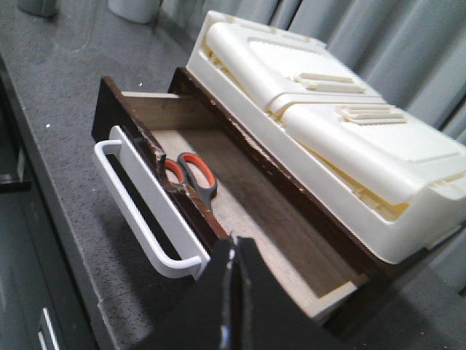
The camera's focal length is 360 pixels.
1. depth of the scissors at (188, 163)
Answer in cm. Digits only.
43.6
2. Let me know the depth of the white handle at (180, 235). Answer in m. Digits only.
0.283
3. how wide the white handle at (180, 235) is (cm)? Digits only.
3.8
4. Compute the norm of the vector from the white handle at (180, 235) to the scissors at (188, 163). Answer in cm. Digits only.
16.4
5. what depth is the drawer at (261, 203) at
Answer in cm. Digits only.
42.8
